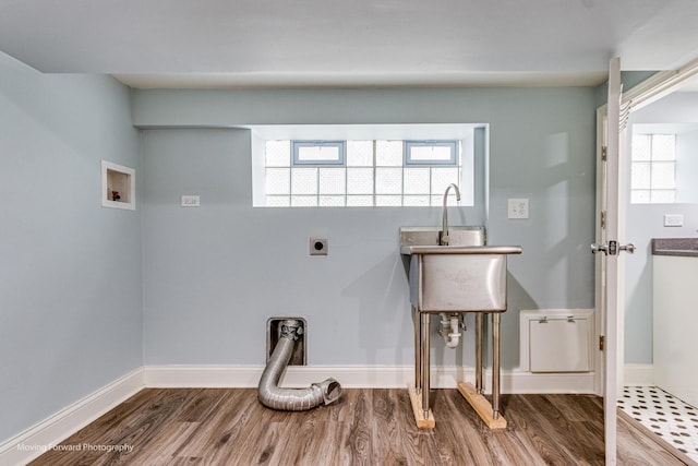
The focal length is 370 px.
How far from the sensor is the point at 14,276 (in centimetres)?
143

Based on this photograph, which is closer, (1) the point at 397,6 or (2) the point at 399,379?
(1) the point at 397,6

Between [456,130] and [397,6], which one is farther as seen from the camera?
[456,130]

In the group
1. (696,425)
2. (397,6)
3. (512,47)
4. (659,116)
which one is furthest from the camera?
(659,116)

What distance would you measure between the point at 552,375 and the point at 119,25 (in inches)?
104

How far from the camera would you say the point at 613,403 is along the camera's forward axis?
1.32 m

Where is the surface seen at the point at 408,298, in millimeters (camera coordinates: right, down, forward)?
(358, 394, 2199)

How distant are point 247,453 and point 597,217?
220cm

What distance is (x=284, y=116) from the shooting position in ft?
7.10

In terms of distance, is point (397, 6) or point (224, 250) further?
point (224, 250)

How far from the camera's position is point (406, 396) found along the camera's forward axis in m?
2.07

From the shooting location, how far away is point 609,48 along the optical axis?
1358 millimetres

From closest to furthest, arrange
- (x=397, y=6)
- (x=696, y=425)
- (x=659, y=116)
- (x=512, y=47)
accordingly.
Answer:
(x=397, y=6) < (x=512, y=47) < (x=696, y=425) < (x=659, y=116)

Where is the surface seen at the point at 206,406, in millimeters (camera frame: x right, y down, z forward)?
(-771, 940, 1980)

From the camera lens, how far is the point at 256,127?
2.20 meters

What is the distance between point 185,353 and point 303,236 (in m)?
1.02

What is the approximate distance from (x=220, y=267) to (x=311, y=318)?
2.07 feet

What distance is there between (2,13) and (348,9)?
105 cm

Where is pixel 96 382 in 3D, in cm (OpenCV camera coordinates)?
(-128, 76, 185)

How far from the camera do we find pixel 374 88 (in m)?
2.16

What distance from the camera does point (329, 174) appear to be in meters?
2.49

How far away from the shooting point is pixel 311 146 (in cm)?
248

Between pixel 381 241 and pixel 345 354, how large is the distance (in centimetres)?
72
